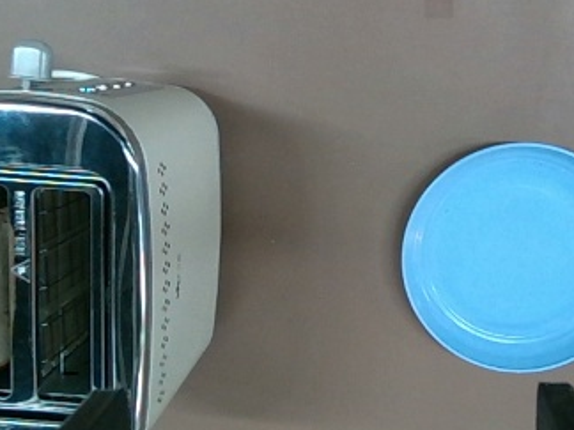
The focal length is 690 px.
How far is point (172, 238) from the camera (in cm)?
46.5
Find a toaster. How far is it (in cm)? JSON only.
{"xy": [98, 167], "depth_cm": 41.0}
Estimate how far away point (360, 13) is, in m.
0.572
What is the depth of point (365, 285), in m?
0.605
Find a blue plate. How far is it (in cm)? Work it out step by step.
Position in the image: (523, 250)
Endpoints: (521, 144), (521, 370)
Apparent span = 370 - 144 = 226 px
True span: about 19.7 cm
Distance from the camera = focal length * true span / apparent span = 690 * 19.7 / 226 = 60.1 cm
